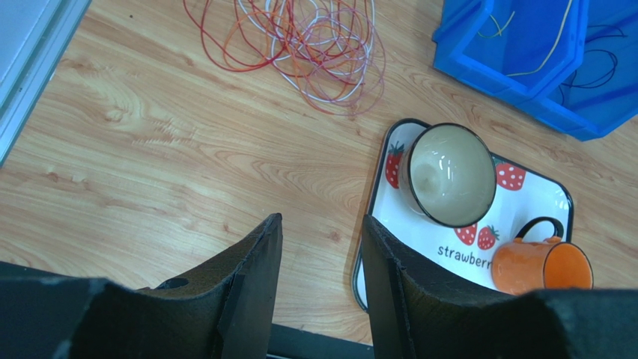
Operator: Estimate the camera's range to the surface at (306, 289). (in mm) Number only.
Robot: 385
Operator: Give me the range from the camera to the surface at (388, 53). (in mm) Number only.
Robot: 466
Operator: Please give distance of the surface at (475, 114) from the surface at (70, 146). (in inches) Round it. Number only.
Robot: 21
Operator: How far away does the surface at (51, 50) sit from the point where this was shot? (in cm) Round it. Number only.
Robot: 33
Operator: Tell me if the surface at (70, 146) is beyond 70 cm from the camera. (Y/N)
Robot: N
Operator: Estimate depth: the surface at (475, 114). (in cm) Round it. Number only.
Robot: 50
